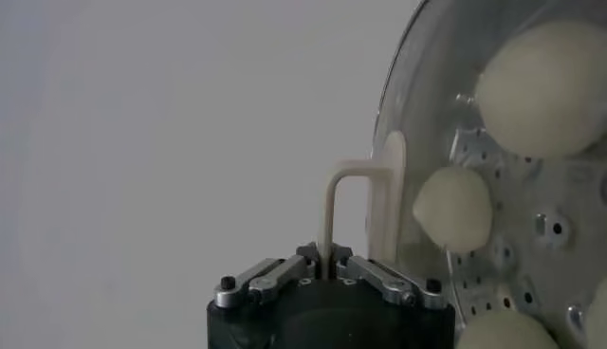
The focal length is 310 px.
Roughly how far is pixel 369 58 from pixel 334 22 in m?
0.070

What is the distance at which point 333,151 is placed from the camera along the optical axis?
1.610ft

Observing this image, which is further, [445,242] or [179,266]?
[179,266]

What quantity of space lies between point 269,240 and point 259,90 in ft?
0.809

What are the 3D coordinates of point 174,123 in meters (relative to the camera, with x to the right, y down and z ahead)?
(-0.201, -0.080, 0.477)

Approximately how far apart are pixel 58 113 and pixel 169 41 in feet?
0.738

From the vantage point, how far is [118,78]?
1.527ft

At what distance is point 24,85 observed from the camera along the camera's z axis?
0.488 meters

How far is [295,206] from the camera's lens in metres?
0.516

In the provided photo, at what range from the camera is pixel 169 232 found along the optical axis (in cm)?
53.0

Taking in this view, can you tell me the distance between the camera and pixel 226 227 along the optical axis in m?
0.519

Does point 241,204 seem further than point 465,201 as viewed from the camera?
Yes

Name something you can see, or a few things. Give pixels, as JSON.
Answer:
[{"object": "glass lid", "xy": [403, 114]}]

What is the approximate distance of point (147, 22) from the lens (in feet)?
1.443

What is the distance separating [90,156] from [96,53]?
0.161 metres

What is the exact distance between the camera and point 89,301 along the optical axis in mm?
579

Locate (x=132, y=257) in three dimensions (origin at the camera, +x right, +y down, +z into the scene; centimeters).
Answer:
(-30.6, 14.4, 54.8)

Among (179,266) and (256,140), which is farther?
(179,266)
